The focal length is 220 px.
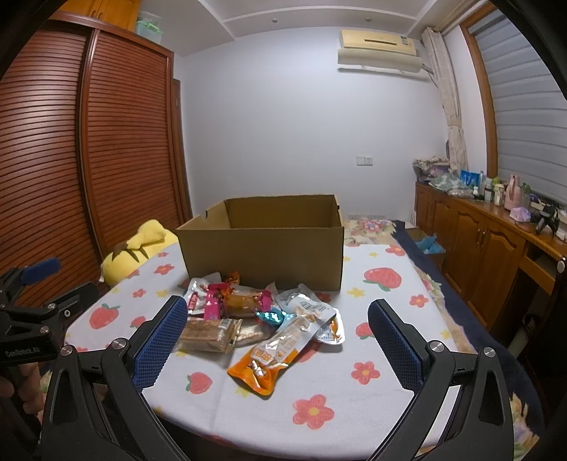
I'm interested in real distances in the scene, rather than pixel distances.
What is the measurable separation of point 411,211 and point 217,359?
2.401 m

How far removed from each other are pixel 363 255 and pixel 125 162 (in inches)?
44.14

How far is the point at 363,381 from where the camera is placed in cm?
19.7

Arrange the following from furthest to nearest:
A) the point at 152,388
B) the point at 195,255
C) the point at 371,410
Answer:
1. the point at 195,255
2. the point at 152,388
3. the point at 371,410

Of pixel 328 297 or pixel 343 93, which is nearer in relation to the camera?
pixel 328 297

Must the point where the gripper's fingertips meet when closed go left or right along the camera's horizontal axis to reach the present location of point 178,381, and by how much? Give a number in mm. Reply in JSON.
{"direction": "left", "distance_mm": 127}

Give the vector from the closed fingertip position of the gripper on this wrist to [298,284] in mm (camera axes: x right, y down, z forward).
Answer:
(35, 49, 241)

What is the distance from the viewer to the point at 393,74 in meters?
1.549

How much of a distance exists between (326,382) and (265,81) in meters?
2.371

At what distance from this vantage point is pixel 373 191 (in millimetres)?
2064

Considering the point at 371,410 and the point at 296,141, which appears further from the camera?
the point at 296,141

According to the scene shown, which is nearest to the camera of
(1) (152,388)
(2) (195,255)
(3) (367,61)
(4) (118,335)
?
(1) (152,388)

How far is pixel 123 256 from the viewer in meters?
0.642

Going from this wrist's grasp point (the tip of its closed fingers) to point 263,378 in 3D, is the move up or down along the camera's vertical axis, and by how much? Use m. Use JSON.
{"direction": "down", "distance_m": 0.127}

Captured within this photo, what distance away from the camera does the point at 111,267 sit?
60.3cm

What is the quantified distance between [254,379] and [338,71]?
7.837ft

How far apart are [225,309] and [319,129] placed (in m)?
2.042

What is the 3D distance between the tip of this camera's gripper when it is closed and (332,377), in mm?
167

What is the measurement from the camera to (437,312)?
0.261 m

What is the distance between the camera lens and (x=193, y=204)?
2.456m

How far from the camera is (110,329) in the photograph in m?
0.281

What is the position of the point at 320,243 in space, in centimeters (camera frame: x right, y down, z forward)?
(6.6, 1.3, 33.5)

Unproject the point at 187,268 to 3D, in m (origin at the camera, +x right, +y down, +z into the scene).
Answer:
(-0.183, 0.070, 0.415)

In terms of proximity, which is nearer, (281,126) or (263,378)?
(263,378)

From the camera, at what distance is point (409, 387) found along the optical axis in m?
0.058

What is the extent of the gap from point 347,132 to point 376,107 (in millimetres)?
428

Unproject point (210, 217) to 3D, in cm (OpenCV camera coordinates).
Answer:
(-16.1, -4.1, 50.8)
